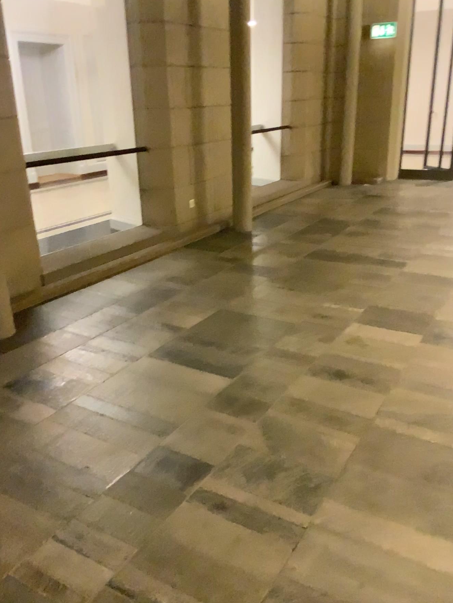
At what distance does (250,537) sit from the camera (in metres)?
1.88

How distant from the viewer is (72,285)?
4364 mm

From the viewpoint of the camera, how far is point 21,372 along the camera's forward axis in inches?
120

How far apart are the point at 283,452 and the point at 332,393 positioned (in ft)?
1.88

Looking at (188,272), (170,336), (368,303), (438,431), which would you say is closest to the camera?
(438,431)

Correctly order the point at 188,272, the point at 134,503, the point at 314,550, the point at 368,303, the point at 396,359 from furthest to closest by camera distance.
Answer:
the point at 188,272, the point at 368,303, the point at 396,359, the point at 134,503, the point at 314,550

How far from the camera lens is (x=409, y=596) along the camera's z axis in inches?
65.2

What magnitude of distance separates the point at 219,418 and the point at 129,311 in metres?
1.53

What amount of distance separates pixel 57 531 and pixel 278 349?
172 centimetres

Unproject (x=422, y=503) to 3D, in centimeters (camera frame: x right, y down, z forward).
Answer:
(73, 75, 202)

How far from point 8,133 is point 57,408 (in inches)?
70.4

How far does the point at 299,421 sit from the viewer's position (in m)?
2.56

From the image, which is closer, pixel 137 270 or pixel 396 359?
pixel 396 359

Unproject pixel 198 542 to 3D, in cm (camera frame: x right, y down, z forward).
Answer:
(-9, 82, 186)

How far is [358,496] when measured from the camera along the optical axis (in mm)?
2071

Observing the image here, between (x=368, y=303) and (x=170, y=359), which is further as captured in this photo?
(x=368, y=303)

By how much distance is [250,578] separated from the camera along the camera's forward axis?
5.65ft

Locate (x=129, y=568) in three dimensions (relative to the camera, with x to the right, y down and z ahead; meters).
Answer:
(-0.31, 0.86, 1.76)

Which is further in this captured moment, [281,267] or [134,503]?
[281,267]

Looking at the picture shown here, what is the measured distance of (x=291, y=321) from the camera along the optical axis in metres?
3.68

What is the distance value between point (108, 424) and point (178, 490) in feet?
1.96

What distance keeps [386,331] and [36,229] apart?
304 cm

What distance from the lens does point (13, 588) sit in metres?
1.70
